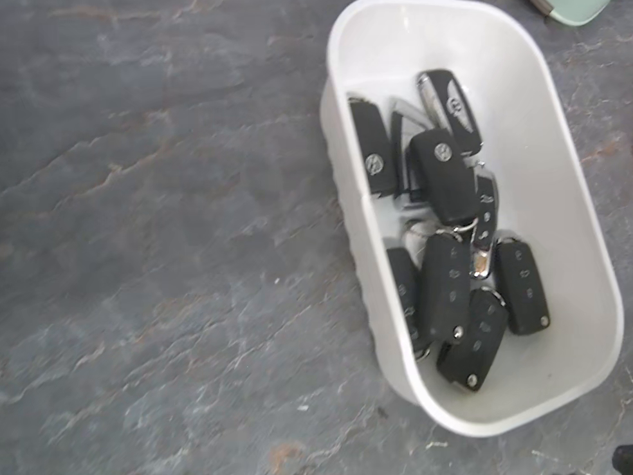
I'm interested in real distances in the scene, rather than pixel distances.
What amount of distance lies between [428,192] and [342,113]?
3.51 inches

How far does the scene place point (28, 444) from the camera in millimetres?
222

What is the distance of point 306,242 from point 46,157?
145 millimetres

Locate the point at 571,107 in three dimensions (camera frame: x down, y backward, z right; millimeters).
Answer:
(-115, -377, 241)

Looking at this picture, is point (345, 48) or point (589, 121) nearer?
point (345, 48)

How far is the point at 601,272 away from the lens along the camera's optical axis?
265 millimetres

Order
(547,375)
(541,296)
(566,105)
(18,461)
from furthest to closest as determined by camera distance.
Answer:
(566,105)
(541,296)
(547,375)
(18,461)

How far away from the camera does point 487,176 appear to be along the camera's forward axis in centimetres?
31.1

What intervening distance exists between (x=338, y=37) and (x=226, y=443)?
21.6 cm

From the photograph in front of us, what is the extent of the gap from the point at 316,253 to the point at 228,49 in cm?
13.9

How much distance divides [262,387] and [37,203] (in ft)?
0.485

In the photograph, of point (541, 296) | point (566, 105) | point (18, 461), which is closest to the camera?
point (18, 461)

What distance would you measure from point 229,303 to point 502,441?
203 millimetres

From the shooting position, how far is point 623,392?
31.5cm

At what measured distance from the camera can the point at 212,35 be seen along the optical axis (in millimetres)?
301

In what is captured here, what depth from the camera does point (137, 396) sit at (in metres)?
0.236

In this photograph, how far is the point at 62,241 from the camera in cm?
24.8

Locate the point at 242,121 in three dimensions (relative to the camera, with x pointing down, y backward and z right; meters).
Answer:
(-0.069, -0.291, -0.045)

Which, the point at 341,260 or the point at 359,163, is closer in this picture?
the point at 359,163

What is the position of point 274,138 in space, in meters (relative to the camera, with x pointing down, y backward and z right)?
(-0.060, -0.294, -0.025)

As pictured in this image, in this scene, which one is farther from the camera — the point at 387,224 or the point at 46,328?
the point at 387,224

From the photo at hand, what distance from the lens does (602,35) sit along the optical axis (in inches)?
16.31

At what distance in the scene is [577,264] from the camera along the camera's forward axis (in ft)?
0.928
